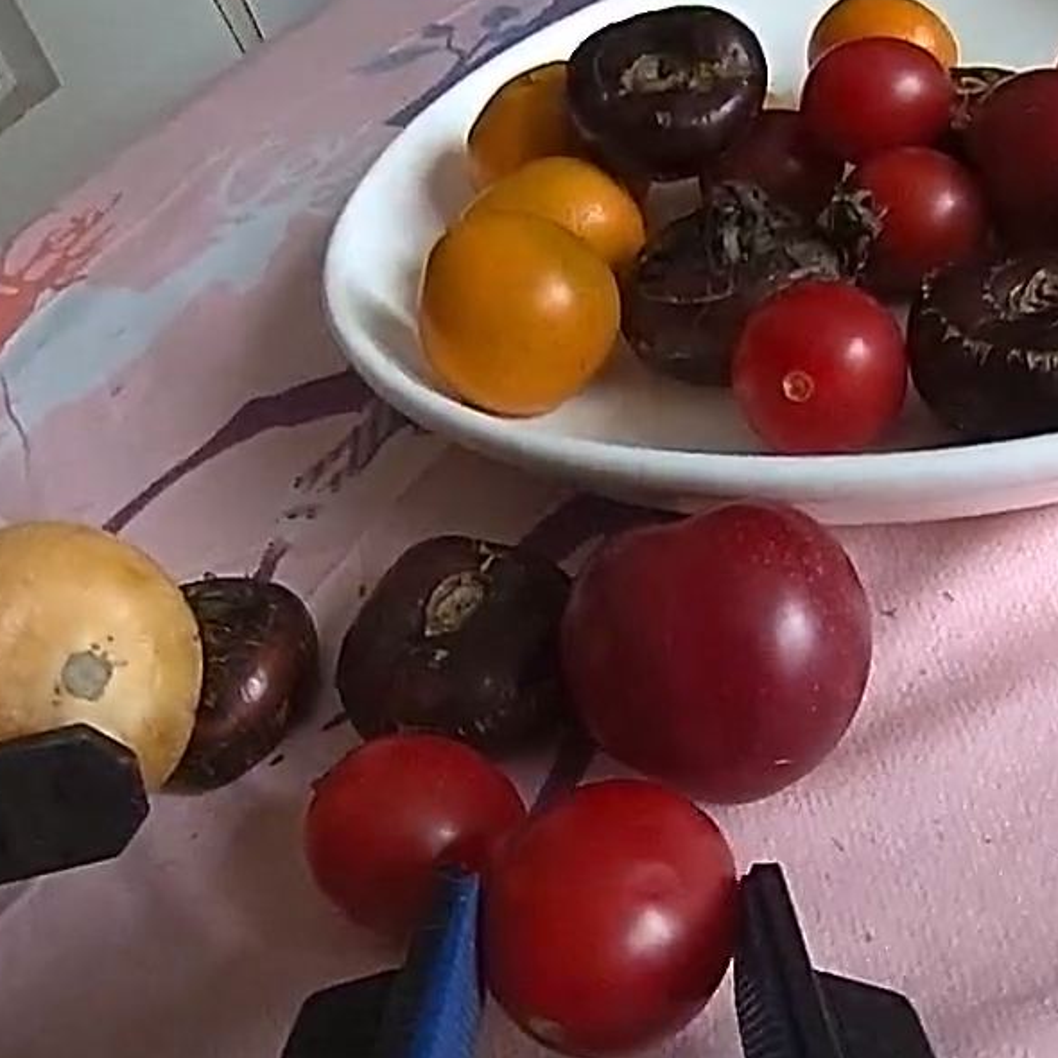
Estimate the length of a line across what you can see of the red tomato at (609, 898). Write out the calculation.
True span ≈ 3.0 cm
Endpoints: (609, 780), (609, 1055)
Apparent span = 1055 − 780 = 275 px
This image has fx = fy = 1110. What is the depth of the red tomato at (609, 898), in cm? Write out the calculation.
Distance from the camera = focal length × true span / apparent span = 1110 × 3.0 / 275 = 12.1 cm
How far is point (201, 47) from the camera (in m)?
1.31
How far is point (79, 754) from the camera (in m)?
0.12
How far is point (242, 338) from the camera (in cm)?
30.3
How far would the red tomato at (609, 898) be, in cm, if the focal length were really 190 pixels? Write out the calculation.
Distance from the camera = focal length × true span / apparent span = 190 × 3.0 / 275 = 2.1 cm
